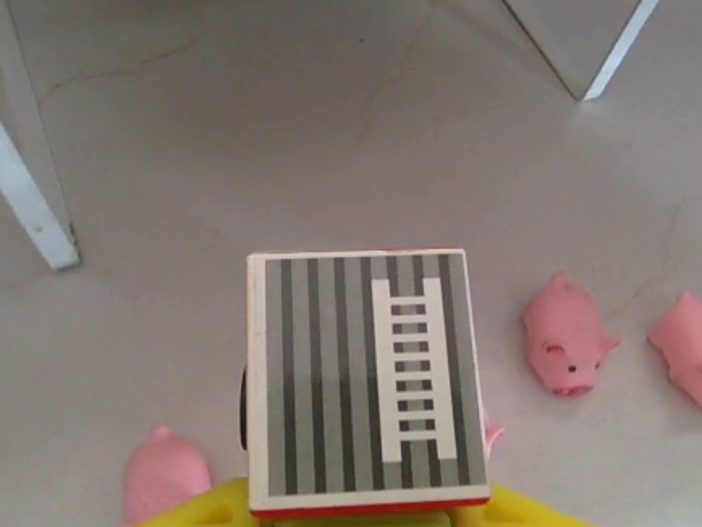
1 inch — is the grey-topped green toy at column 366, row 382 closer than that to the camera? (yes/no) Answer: No
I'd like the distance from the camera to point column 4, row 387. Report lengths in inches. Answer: Approx. 9.8 inches
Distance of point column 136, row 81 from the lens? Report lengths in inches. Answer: Approx. 13.0 inches
